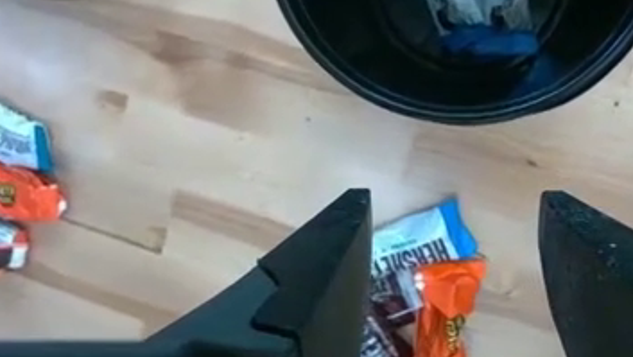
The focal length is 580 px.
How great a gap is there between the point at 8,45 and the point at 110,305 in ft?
0.566

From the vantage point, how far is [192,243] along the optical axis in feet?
1.229

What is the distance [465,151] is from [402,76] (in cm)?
6.2

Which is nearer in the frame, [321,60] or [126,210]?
[321,60]

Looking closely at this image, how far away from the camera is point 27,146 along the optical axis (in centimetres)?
37.6

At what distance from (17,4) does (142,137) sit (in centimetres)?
11.3

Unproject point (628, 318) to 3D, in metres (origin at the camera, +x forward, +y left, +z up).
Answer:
(0.068, -0.038, -0.017)

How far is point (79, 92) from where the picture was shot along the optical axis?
38.0cm

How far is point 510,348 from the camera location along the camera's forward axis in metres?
0.331

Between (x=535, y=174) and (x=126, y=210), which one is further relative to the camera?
(x=126, y=210)

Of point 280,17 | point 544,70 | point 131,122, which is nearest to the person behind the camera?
point 544,70

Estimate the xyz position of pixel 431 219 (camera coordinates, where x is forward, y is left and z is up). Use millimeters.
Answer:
(319, -64, -22)

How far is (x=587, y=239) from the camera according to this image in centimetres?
7.9

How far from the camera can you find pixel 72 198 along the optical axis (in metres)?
0.392

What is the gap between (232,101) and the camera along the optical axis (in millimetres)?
354

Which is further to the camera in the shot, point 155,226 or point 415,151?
point 155,226

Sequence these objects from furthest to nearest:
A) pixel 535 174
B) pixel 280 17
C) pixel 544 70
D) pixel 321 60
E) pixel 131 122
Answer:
pixel 131 122, pixel 280 17, pixel 535 174, pixel 544 70, pixel 321 60

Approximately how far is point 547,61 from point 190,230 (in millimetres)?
231

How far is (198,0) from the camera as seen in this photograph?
1.148 feet

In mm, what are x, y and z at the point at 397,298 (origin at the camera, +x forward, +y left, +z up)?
(333, -46, -67)

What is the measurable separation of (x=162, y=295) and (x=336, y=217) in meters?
0.313

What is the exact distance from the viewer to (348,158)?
0.340m

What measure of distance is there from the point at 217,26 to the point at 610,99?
0.228m
